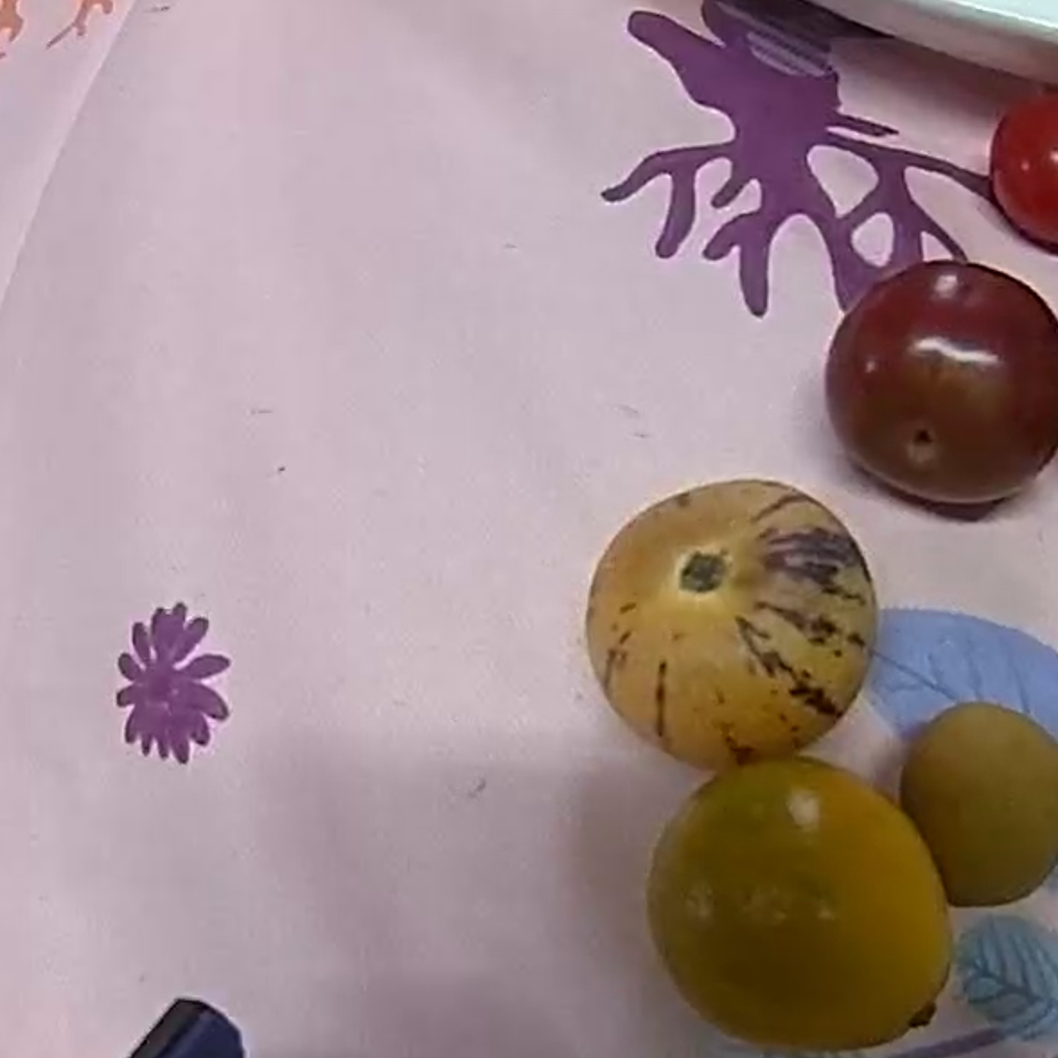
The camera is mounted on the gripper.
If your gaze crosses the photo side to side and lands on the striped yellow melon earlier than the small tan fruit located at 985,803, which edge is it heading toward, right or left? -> right
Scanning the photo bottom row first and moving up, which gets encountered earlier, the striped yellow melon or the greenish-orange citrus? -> the greenish-orange citrus
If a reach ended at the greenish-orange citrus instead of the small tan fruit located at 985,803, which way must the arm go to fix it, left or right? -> right
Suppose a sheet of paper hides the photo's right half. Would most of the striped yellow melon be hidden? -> yes
